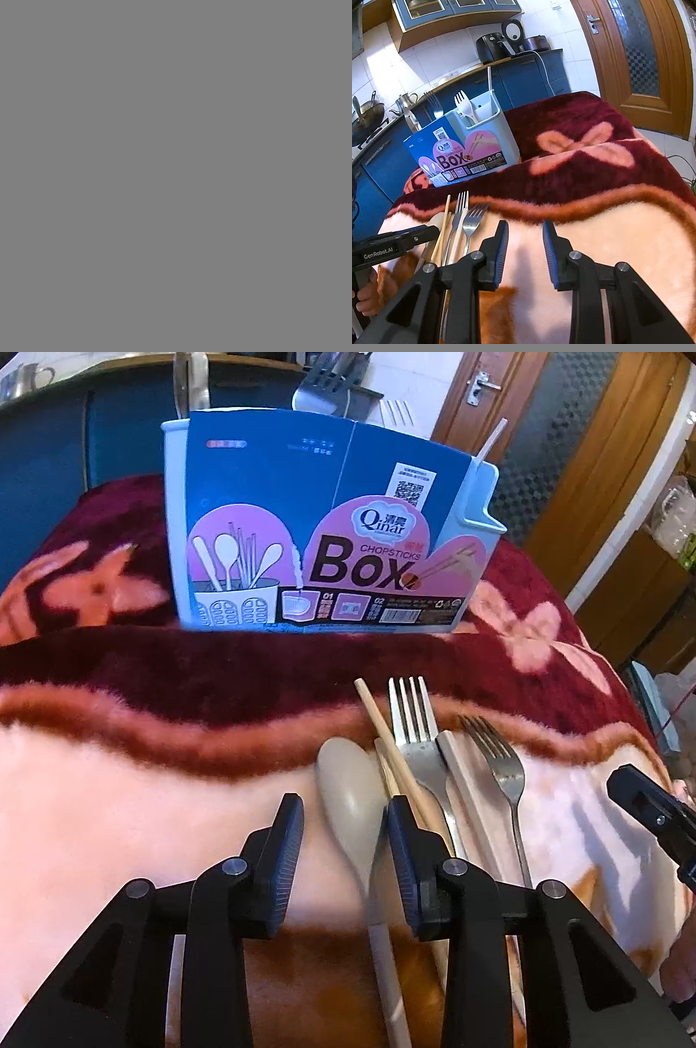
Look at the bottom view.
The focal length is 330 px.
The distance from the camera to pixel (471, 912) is 2.3 inches.
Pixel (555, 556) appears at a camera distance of 45.9 inches.
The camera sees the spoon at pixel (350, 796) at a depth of 4.7 inches.
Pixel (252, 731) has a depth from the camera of 5.3 inches.
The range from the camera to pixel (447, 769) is 5.8 inches.
